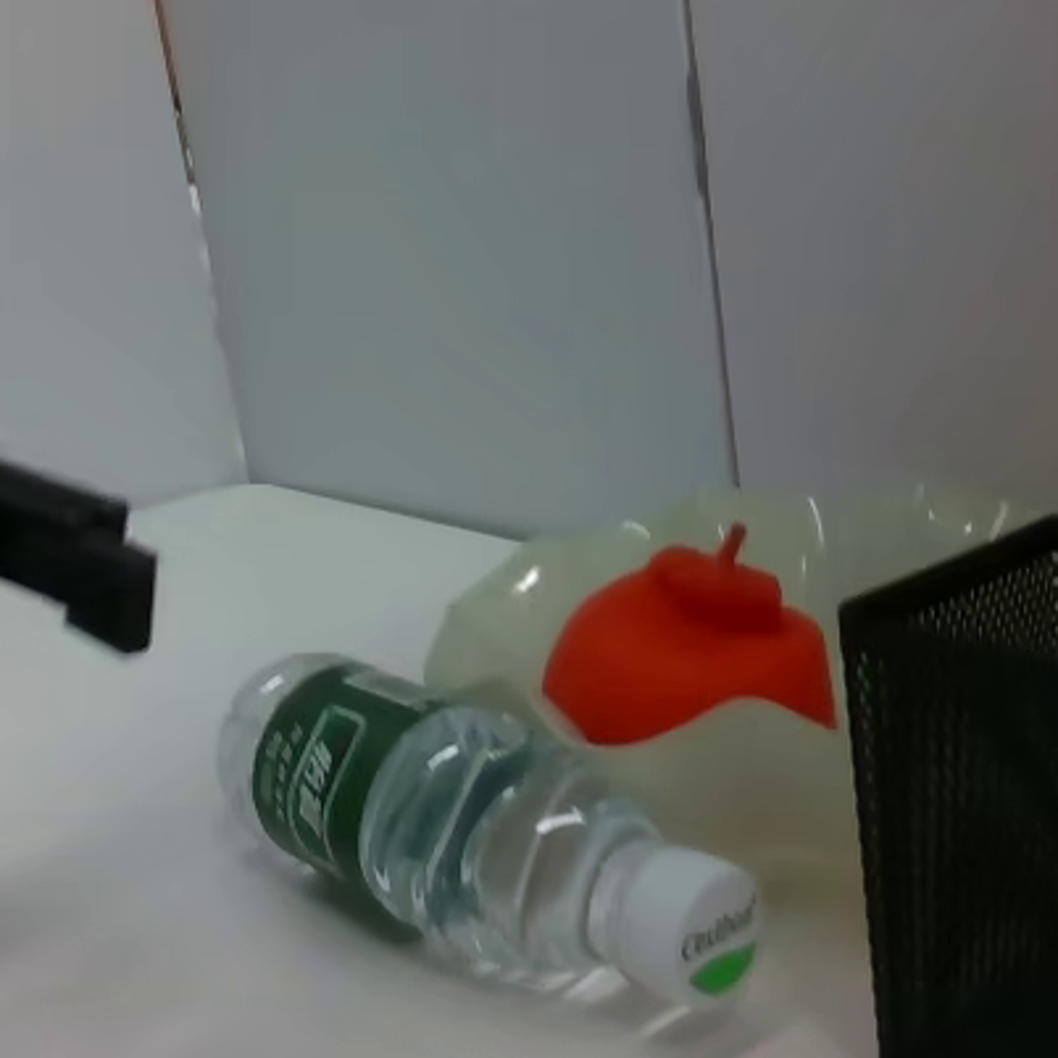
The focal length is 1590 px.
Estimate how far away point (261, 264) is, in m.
0.909
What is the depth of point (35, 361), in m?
0.910
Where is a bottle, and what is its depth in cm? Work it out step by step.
Position in the image: (456, 822)
Edge pixels: (423, 945), (551, 736)
Apparent span = sqrt((551 - 423)^2 + (945 - 736)^2) = 245 px
Actual span: about 6.1 cm
Distance = focal length * actual span / apparent span = 1590 * 6.1 / 245 = 39.6 cm
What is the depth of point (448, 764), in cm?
39.6
